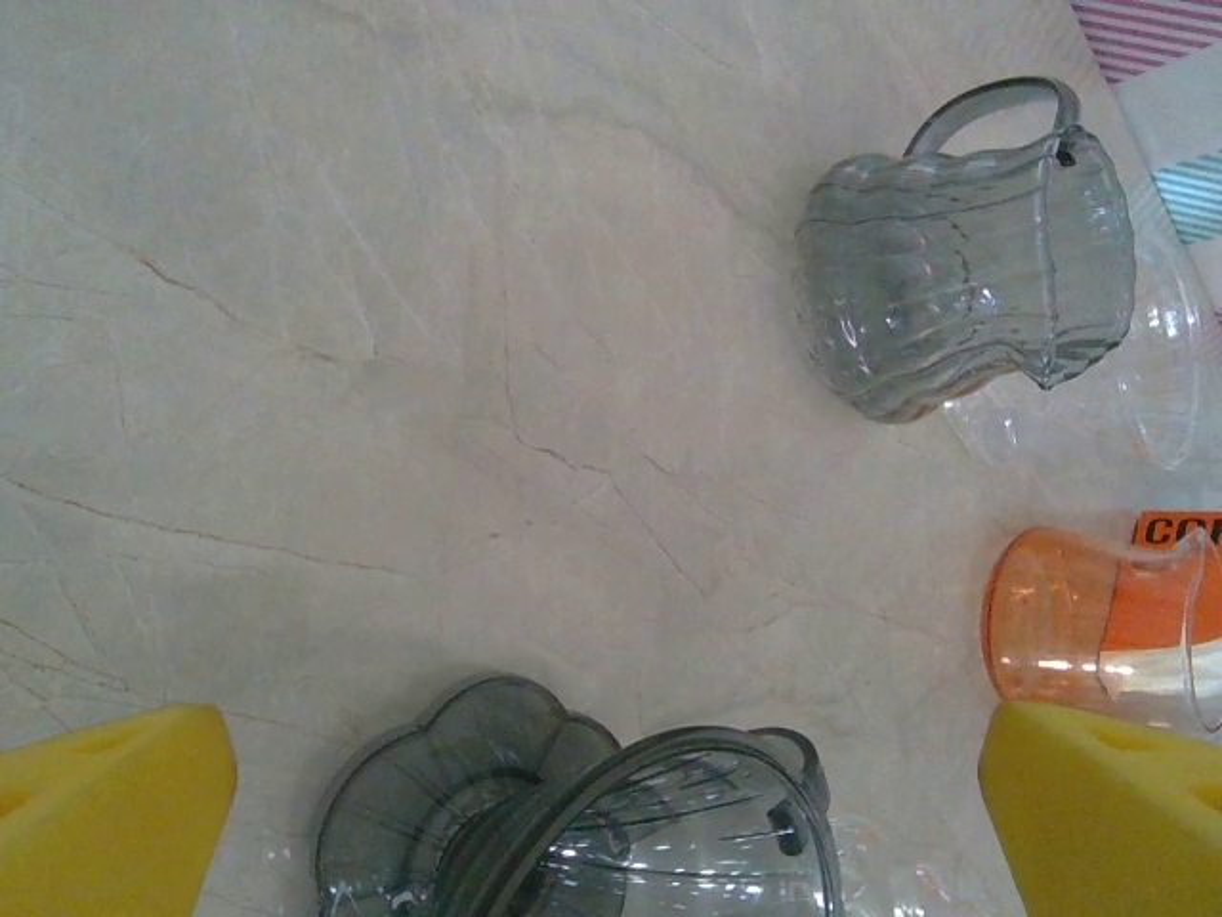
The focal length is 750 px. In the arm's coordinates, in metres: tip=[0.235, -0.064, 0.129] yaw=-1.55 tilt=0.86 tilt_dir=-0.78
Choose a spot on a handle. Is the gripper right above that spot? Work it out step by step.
Handle: pixel (1016, 90)
Going straight down, the gripper lands at: (303, 645)
Offset right in the image ≈ 0.238 m
Offset up in the image ≈ 0.197 m
Image right, in the arm's axes = (cos(yaw), sin(yaw)) = (cos(-1.55), sin(-1.55)) = (0.021, -1.000)
Image up, in the arm's axes = (-sin(yaw), cos(yaw)) = (1.000, 0.021)
Move = offset right × image right + offset up × image up = 0.238 × (0.021, -1.000) + 0.197 × (1.000, 0.021) = (0.202, -0.234) m
Target = tip + move = (0.235, -0.064) + (0.202, -0.234) = (0.437, -0.298) m
Length of the move = √(0.202² + (-0.234)²) = 0.309 m
Lined up (within 0.02 m)? 0.309 ≥ 0.02, so no
